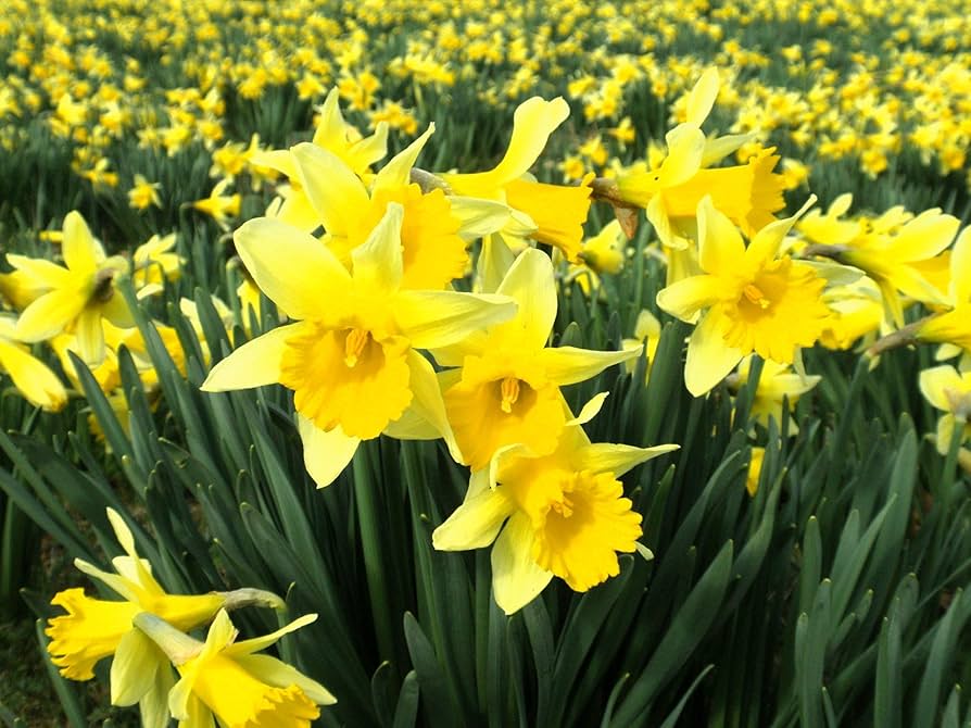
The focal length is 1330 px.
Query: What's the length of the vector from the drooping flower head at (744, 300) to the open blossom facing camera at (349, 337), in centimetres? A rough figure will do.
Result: 14
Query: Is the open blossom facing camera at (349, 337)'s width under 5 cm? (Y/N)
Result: N.
